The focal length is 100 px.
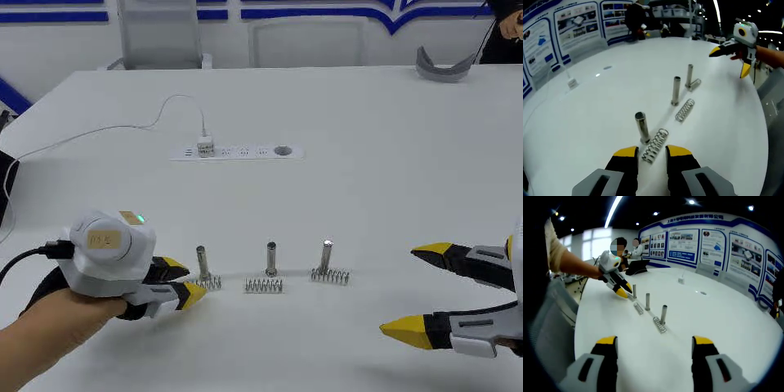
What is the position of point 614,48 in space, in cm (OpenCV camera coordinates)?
(-38.7, -49.9, 85.1)

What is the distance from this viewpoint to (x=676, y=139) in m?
0.137

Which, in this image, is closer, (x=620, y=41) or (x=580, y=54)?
(x=580, y=54)

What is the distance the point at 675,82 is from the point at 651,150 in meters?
0.113

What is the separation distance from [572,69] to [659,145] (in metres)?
0.746

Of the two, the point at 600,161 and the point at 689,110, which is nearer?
the point at 600,161

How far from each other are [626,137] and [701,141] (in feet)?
0.387

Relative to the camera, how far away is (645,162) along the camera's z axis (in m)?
0.112

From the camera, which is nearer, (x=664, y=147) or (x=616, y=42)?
(x=664, y=147)

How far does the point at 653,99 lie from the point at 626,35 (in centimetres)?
250.5

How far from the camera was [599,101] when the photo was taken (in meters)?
0.216

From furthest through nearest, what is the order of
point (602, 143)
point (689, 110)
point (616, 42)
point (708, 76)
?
point (616, 42) → point (708, 76) → point (689, 110) → point (602, 143)

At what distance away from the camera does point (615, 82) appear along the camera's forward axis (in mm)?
281

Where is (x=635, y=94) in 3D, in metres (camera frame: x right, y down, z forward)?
(-0.042, -0.008, 0.225)

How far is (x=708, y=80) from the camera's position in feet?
0.865

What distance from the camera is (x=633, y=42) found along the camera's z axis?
997 millimetres

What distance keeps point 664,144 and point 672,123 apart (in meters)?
0.041

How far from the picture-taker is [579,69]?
0.465 metres

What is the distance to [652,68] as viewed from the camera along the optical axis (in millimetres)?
338

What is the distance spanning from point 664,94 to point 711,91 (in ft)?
0.413

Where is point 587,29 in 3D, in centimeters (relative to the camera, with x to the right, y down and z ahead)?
(-127.1, -134.8, 126.3)

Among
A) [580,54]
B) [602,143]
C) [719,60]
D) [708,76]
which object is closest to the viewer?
[602,143]

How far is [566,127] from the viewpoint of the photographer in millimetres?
150
